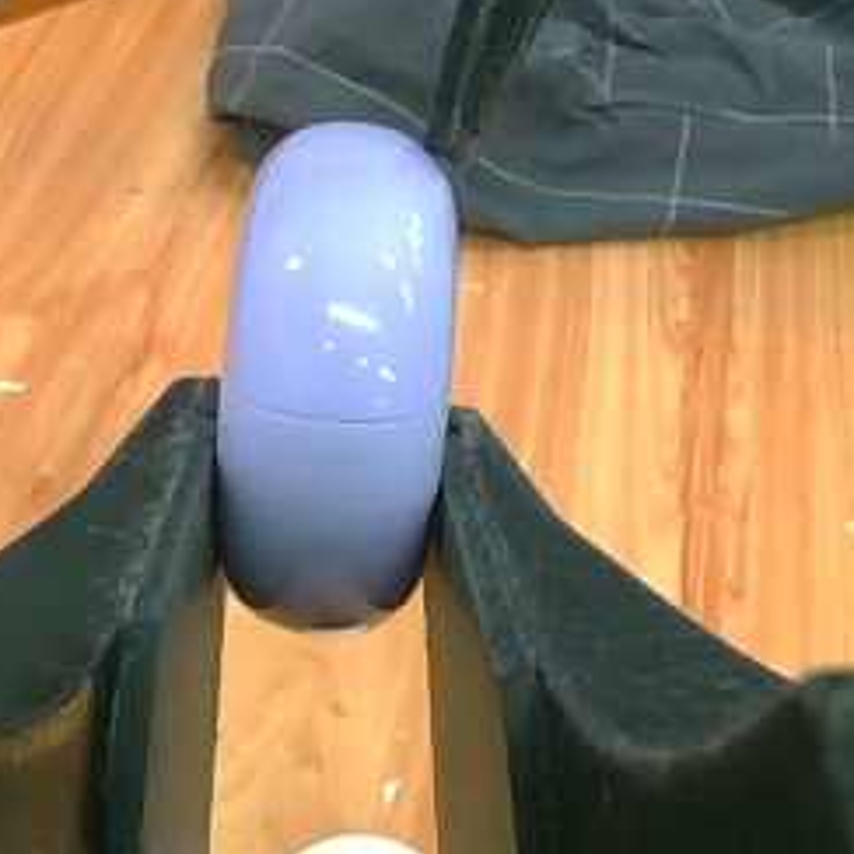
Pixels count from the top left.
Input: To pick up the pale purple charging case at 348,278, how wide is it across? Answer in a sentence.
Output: Width-wise, the pale purple charging case at 348,278 comes in at 1.9 centimeters.
